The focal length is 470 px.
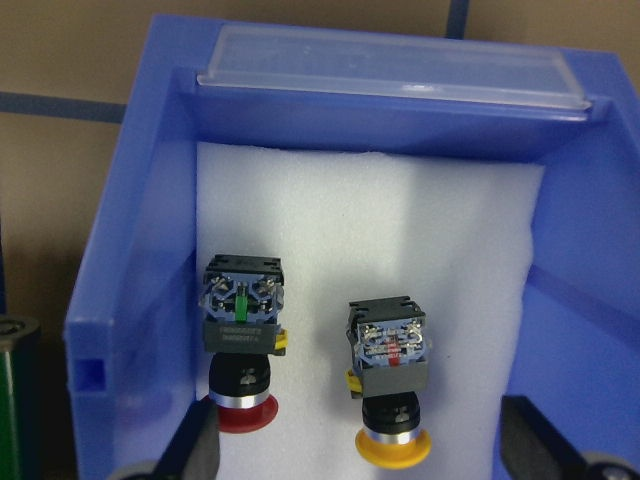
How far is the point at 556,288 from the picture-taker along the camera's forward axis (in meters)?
0.226

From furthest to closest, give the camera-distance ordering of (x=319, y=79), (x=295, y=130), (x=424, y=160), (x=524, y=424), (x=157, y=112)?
(x=424, y=160) > (x=295, y=130) > (x=319, y=79) > (x=157, y=112) > (x=524, y=424)

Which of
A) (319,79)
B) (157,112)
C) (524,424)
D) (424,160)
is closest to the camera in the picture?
(524,424)

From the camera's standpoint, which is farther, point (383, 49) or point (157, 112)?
point (383, 49)

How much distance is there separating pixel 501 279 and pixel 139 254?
186mm

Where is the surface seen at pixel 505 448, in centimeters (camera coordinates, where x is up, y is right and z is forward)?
(-6.3, 5.6, 14.1)

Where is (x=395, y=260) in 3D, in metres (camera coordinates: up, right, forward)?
(-0.011, 0.038, 0.242)

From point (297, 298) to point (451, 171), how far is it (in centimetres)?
10.2

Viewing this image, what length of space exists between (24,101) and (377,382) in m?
0.228

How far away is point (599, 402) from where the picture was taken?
0.195 metres

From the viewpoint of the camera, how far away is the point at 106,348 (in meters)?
0.127

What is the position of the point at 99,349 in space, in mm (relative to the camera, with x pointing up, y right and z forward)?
(-30, -60, 126)

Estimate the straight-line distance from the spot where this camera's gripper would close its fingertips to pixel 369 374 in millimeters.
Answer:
63

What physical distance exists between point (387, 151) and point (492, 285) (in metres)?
0.092

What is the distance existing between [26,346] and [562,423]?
24.7 cm

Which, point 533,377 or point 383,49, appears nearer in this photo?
point 383,49

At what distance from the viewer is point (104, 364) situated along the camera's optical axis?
128 mm

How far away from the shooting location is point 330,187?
0.755 feet

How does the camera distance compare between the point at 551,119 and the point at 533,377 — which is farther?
the point at 533,377

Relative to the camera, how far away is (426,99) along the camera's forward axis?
0.185 metres

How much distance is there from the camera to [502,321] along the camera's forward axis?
10.02 inches

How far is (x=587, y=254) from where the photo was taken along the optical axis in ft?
0.676

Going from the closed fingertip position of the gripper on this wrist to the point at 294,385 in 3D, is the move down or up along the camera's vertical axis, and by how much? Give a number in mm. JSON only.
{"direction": "down", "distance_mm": 22}

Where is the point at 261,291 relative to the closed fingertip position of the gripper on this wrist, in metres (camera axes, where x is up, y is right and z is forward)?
(0.035, -0.039, 0.047)

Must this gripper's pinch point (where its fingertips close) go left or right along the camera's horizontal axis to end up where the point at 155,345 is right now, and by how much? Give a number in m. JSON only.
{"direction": "left", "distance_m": 0.071}

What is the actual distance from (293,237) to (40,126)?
0.474ft

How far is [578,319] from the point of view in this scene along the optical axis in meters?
0.211
